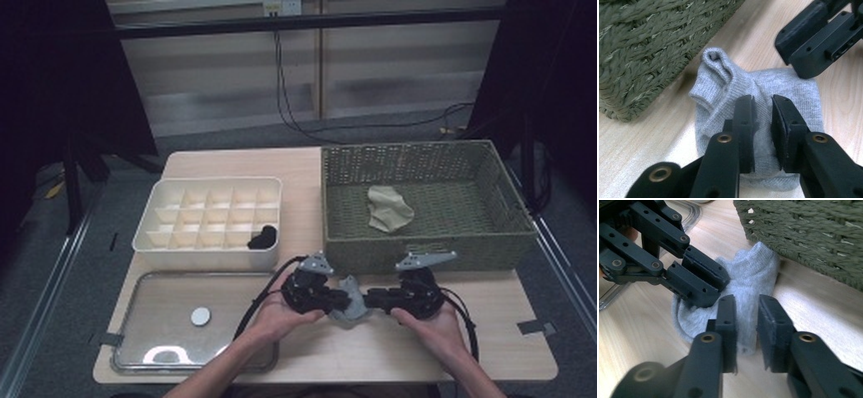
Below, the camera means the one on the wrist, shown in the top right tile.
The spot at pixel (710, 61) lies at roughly 3.5 in from the camera.
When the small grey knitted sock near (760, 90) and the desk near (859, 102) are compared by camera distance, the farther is the desk.
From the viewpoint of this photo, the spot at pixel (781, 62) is 6.2 in away.
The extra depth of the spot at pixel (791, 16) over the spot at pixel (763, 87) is 3.8 in.
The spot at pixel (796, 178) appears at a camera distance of 3.5 in.
